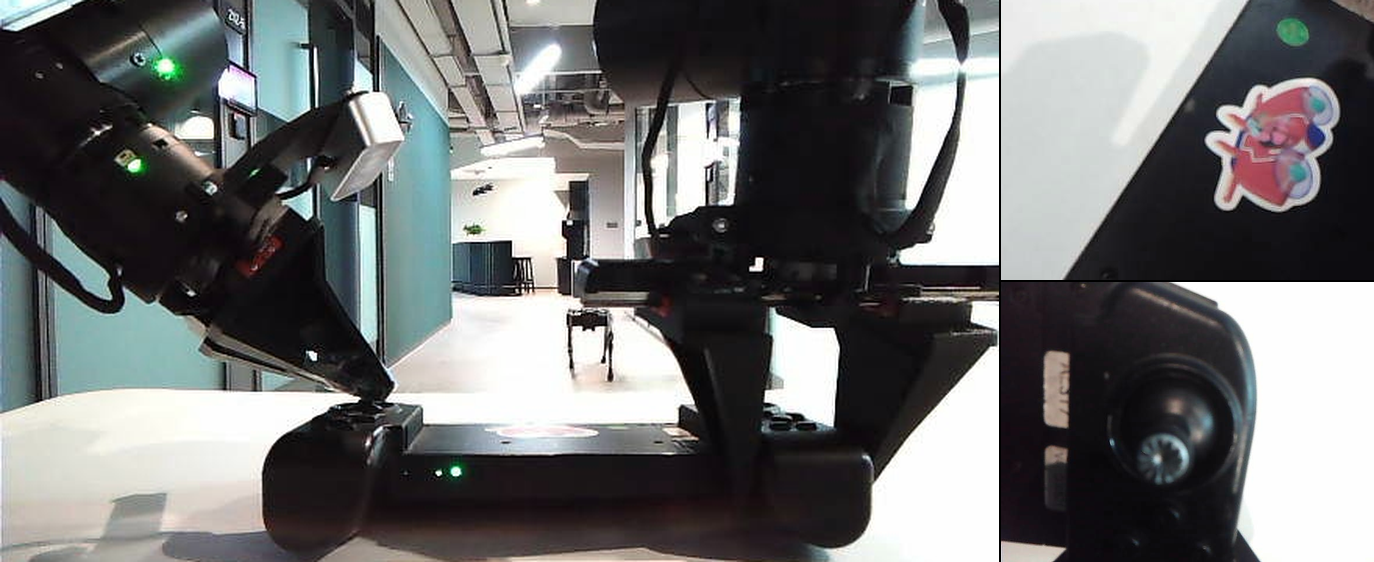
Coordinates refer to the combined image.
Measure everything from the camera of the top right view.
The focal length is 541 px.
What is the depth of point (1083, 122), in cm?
17.0
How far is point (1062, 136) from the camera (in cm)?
16.7
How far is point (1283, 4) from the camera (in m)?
0.173
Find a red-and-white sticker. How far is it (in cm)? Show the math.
Pixel: (1267, 145)
Edge pixels: (1206, 144), (1331, 144)
Apparent size = 1331 - 1206 = 125 px
Actual size ≈ 3.6 cm
Depth = focal length × actual size / apparent size = 541 × 3.6 / 125 = 15.6 cm
